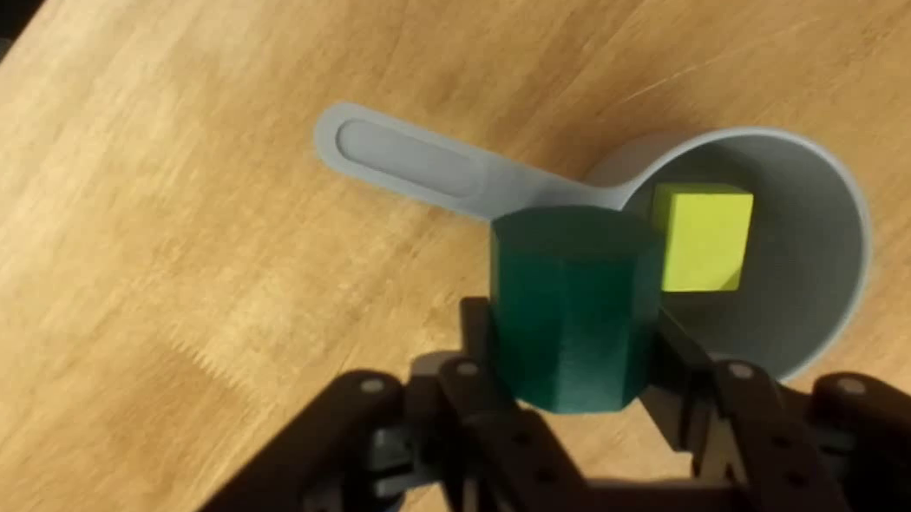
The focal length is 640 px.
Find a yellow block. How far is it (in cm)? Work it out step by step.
Position in the image: (706, 241)
Edge pixels: (703, 183), (703, 292)
Apparent size = 292 − 183 = 109 px
Physical size ≈ 3.4 cm
Distance from the camera = focal length × physical size ÷ apparent size = 640 × 3.4 ÷ 109 = 20.0 cm
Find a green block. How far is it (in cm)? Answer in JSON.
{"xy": [576, 306], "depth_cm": 13.9}
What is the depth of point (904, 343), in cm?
27.1
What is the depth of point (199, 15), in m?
0.21
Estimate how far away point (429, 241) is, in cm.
24.0
